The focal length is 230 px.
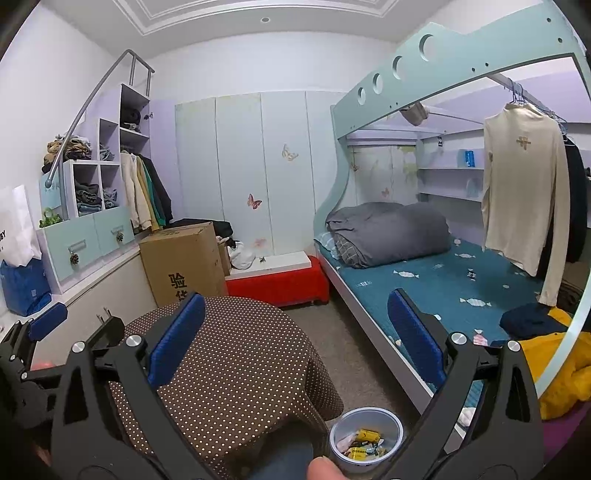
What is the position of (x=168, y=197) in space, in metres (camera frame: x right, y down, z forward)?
(-1.052, -0.245, 1.658)

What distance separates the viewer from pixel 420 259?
4.696ft

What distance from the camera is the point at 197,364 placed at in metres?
0.394

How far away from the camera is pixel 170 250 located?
1178 millimetres

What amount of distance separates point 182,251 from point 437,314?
1361 millimetres

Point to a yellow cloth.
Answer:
[564, 373]

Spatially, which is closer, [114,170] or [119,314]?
[119,314]

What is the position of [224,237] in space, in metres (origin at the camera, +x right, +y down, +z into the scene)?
(-0.569, 0.083, 1.733)

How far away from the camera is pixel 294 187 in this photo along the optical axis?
1.935 m

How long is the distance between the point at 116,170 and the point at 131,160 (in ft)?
0.441

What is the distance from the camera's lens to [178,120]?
65.17 inches

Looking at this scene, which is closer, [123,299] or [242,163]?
[123,299]

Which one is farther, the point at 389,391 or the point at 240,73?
the point at 240,73

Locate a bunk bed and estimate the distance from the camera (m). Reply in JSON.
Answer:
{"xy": [424, 281], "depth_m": 1.136}

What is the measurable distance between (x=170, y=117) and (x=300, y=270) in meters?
1.707

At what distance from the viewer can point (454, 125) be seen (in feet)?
4.707

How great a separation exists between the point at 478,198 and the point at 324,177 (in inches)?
51.80

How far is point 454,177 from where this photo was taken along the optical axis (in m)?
1.564

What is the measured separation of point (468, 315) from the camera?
733 mm

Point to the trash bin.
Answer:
[366,439]
